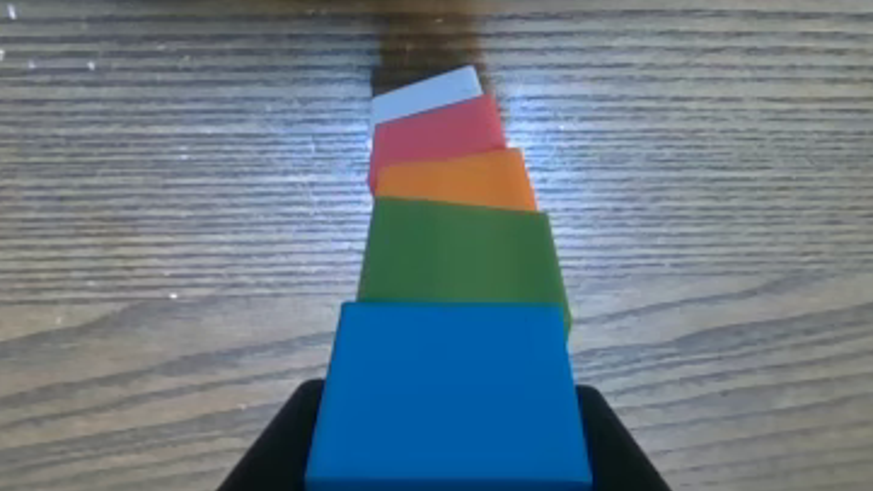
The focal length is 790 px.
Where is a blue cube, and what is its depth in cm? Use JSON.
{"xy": [451, 477], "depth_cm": 6.9}
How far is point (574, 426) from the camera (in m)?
0.07
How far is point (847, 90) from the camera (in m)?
0.20
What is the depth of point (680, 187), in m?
0.20
